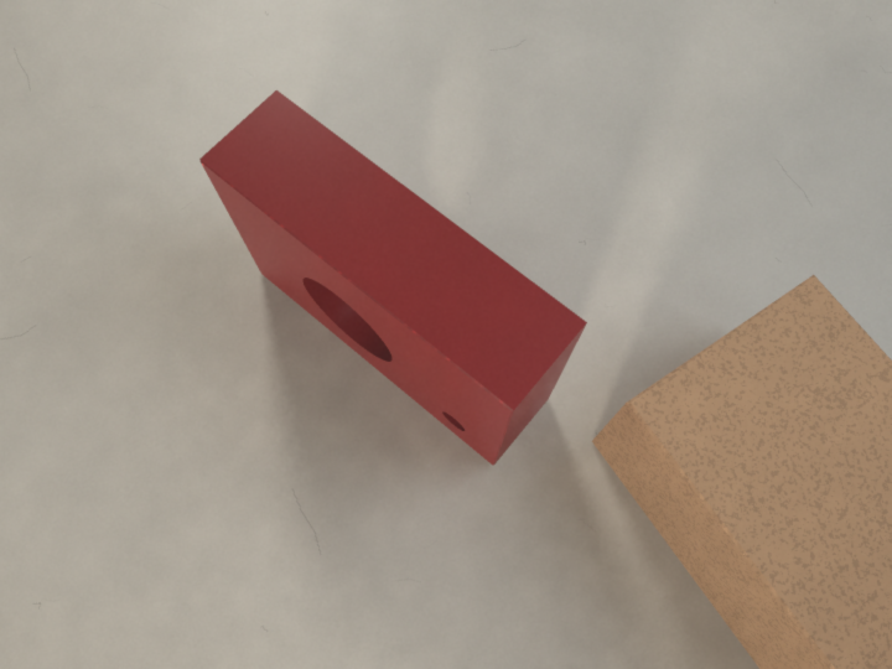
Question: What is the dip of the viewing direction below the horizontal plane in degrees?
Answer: 70 degrees

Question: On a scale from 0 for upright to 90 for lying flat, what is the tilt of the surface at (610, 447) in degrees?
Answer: 0 degrees

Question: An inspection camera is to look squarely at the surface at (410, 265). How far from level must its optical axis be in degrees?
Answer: 90 degrees

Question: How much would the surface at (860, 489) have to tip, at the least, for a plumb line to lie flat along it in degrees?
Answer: 90 degrees

